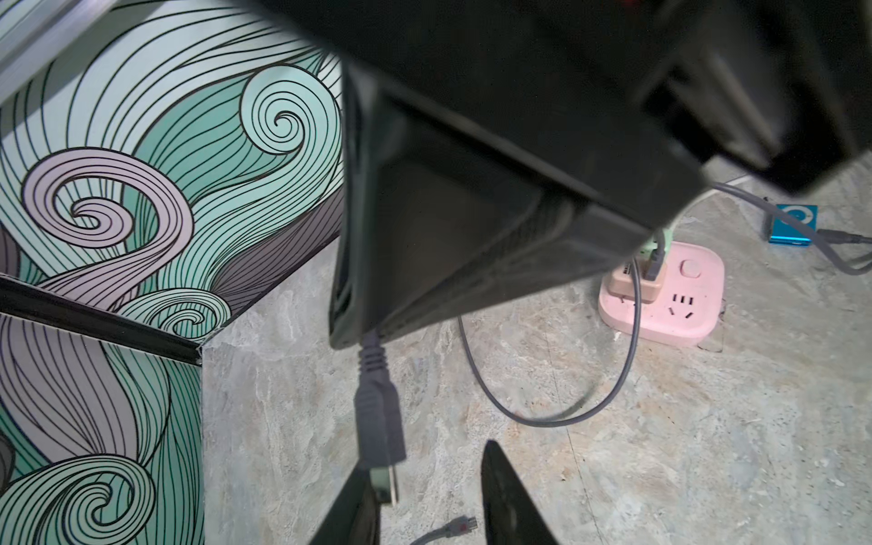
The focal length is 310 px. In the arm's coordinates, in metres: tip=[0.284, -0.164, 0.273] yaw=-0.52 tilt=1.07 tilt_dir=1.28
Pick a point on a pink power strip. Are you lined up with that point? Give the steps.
Pink power strip: at (679, 319)
Where the gripper would land if lowered vertically: (430, 451)
Offset right in the picture: about 0.157 m
Offset up in the picture: about 0.113 m
Picture right, in the arm's axes = (cos(yaw), sin(yaw)) = (cos(-0.52), sin(-0.52)) = (0.868, -0.497)
Picture up, in the arm's axes = (-sin(yaw), cos(yaw)) = (0.497, 0.868)
Move = offset right * picture right + offset up * picture up = 0.157 * (0.868, -0.497) + 0.113 * (0.497, 0.868) = (0.192, 0.020) m
Target = tip + move = (0.284, -0.164) + (0.192, 0.020) = (0.476, -0.144) m
Length of the move = sqrt(0.192^2 + 0.020^2) = 0.193 m
Lined up (within 0.02 m)? 0.193 >= 0.02, so no
